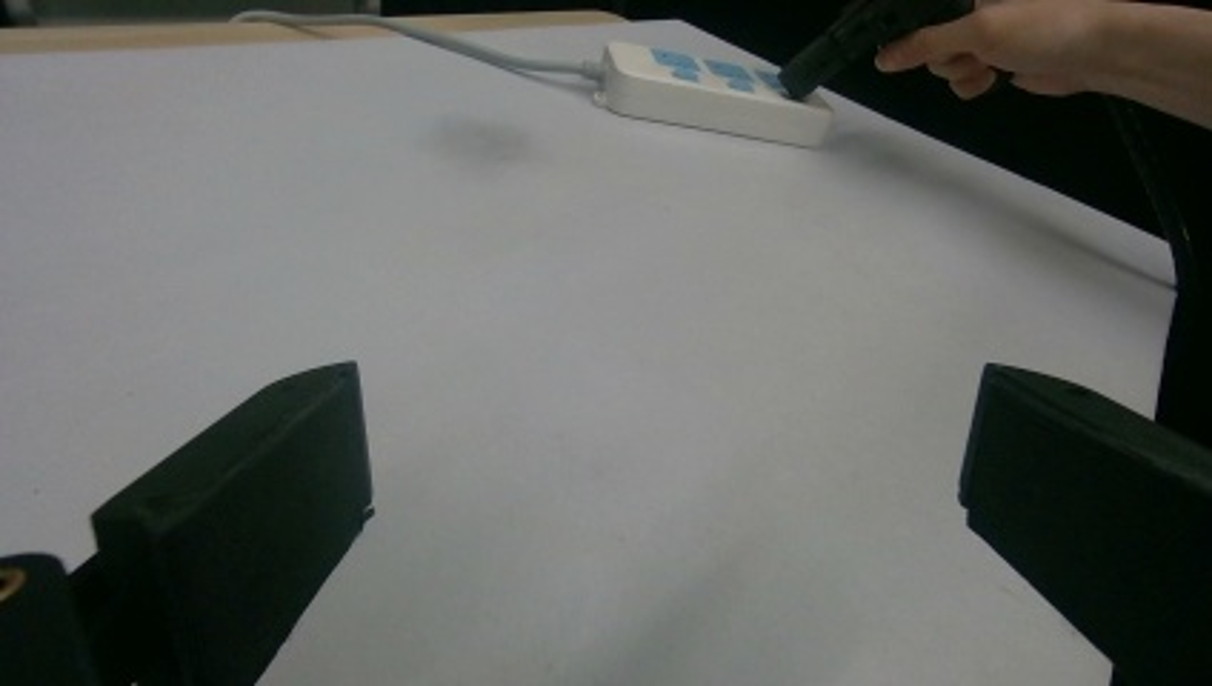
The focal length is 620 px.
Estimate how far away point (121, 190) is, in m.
0.249
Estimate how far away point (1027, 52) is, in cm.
38.0
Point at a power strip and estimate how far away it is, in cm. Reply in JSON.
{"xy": [670, 87], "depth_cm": 41.3}
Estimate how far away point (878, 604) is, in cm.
18.6
